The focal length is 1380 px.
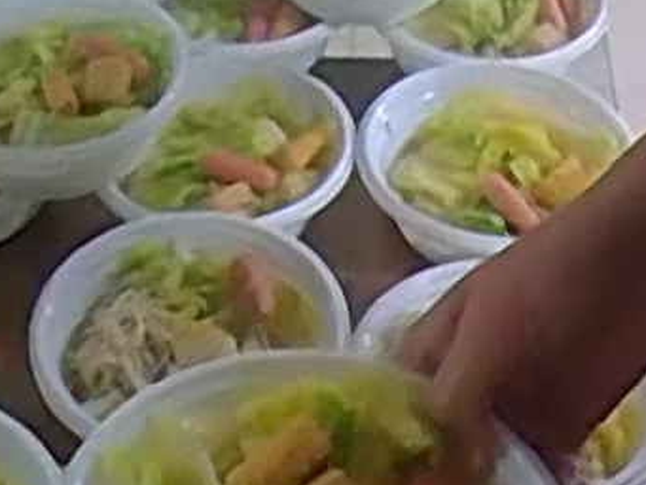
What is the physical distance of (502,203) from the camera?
2.756 feet

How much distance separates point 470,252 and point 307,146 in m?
0.12

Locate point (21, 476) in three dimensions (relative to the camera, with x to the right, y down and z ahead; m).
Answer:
(-0.135, 0.105, 0.616)

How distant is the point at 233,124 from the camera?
0.89m

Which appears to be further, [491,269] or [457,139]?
[457,139]

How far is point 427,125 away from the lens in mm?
884

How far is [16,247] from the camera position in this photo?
85.2cm

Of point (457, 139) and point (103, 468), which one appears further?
point (457, 139)

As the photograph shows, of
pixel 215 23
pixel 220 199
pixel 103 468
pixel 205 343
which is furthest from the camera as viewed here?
pixel 215 23

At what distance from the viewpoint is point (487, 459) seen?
18.84 inches

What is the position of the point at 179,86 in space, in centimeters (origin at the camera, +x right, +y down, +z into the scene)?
(-8.4, -9.1, 80.4)

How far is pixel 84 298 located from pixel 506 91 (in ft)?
1.04

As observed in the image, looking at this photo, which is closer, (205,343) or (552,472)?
(552,472)

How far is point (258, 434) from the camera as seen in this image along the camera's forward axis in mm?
488

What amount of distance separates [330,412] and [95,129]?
1.111ft

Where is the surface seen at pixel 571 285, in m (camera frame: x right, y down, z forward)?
(0.086, 0.015, 0.483)

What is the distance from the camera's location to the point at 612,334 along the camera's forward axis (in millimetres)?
488

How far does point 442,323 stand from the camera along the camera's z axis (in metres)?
0.50

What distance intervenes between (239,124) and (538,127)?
19.1 centimetres

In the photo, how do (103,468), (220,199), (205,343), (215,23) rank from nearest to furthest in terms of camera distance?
(103,468), (205,343), (220,199), (215,23)

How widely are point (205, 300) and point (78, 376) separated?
0.09 metres

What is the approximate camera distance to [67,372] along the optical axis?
0.72 meters

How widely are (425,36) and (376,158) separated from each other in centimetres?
13.5
